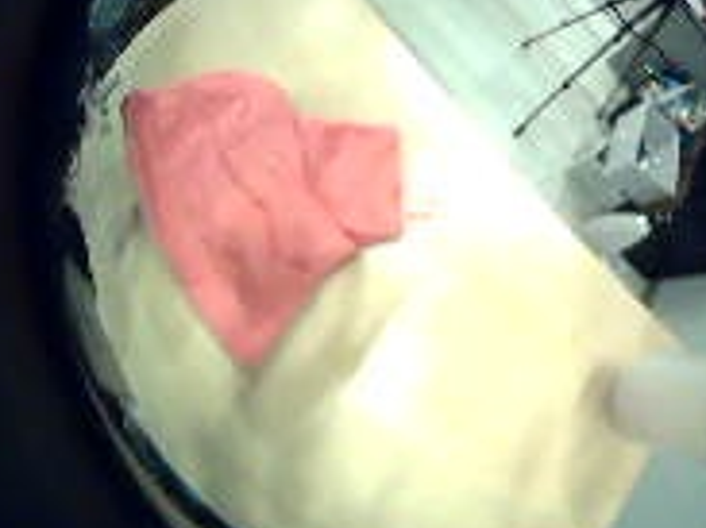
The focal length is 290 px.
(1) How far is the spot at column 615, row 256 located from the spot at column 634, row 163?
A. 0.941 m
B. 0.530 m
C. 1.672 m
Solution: B
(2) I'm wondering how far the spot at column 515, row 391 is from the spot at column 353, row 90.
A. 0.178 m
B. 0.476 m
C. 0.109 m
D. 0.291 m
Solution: B
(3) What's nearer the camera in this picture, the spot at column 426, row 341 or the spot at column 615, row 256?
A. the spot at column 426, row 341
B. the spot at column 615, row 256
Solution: A
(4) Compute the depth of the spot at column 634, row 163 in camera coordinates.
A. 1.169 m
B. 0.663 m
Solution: B
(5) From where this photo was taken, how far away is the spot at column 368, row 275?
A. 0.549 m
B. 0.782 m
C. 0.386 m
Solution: C
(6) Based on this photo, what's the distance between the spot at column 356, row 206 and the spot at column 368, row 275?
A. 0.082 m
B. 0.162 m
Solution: A
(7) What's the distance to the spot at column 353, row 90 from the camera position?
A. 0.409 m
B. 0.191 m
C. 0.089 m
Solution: A
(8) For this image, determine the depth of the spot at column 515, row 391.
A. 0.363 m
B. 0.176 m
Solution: A
